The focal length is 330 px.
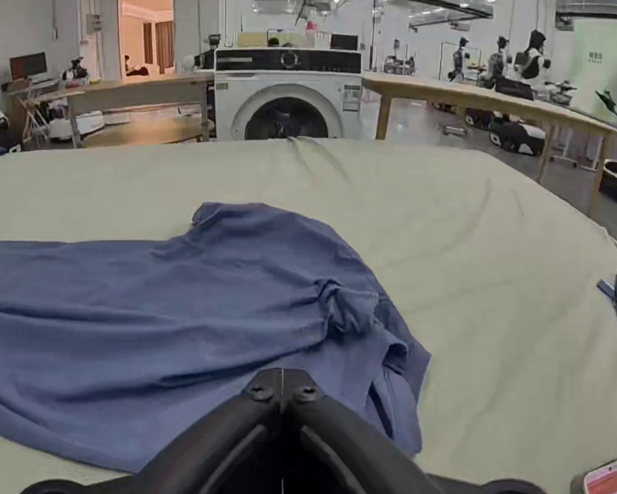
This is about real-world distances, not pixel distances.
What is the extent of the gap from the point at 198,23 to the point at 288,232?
6219 mm

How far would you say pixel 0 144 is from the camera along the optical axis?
2.284 m

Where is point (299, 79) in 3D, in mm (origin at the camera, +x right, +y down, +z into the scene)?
(-25, -641, 1163)

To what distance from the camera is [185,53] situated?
5036 mm

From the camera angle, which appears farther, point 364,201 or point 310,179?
point 310,179

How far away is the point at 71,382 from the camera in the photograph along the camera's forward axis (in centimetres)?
21.1

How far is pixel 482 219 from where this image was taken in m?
0.522

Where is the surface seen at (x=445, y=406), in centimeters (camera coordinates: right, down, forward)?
(11.3, 13.0, 23.6)

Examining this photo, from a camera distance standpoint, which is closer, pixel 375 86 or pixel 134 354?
pixel 134 354

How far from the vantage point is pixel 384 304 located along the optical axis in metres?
0.301

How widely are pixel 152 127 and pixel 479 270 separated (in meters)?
1.839

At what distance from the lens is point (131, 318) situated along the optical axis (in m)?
0.275

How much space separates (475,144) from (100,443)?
4313 mm

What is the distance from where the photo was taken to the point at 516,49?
4551mm

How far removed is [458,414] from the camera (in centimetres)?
22.9

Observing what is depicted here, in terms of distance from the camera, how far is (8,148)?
2.391 m

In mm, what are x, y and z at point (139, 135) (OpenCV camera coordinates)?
(-883, -582, 1516)

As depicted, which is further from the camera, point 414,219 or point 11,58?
point 11,58

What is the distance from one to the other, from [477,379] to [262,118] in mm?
1239

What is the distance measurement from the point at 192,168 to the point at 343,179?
0.319 meters

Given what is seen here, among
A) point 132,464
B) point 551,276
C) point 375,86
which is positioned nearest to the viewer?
point 132,464

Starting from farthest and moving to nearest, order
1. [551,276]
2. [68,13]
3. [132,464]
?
1. [68,13]
2. [551,276]
3. [132,464]

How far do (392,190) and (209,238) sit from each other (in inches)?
14.31
